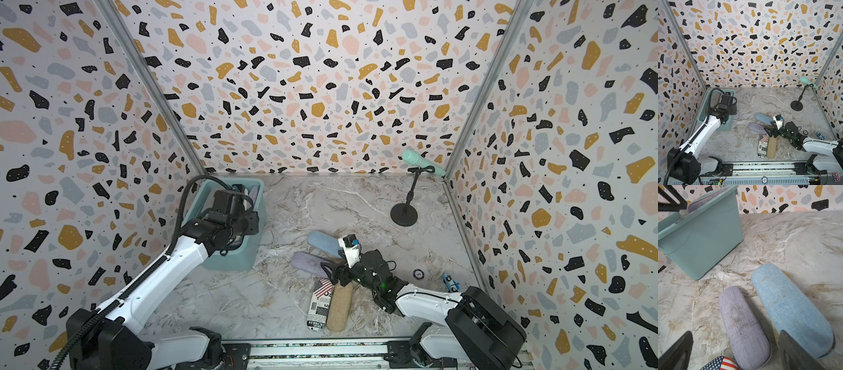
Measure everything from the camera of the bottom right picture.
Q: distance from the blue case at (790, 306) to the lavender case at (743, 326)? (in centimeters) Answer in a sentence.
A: The vector from the blue case at (790, 306) to the lavender case at (743, 326) has a length of 8.3 cm.
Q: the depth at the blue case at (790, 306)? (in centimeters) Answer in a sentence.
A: The blue case at (790, 306) has a depth from the camera of 15.7 cm.
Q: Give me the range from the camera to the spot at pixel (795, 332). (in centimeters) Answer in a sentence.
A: The camera is separated from the spot at pixel (795, 332) by 13.9 cm.
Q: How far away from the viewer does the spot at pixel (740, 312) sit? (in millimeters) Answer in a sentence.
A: Measured from the camera, the spot at pixel (740, 312) is 199 mm away.
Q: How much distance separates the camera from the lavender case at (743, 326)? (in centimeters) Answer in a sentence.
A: The depth of the lavender case at (743, 326) is 18.1 cm.
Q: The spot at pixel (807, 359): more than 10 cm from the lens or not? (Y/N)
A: N
